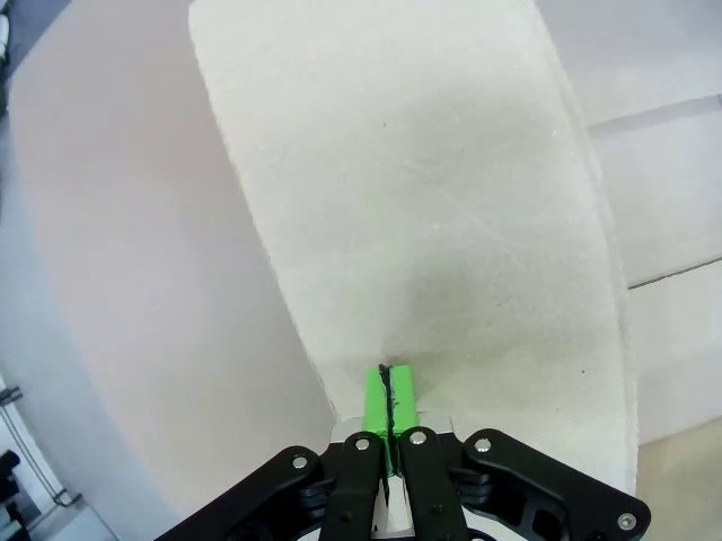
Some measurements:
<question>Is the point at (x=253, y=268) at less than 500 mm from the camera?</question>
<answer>Yes.</answer>
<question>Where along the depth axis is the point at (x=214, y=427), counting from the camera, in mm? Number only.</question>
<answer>336</answer>
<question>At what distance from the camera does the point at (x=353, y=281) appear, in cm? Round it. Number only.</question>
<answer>14</answer>
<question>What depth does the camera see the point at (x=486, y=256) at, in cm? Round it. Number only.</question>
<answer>13</answer>
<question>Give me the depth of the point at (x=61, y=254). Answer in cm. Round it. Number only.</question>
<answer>34</answer>
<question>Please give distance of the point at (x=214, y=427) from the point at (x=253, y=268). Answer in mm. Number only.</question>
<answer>166</answer>
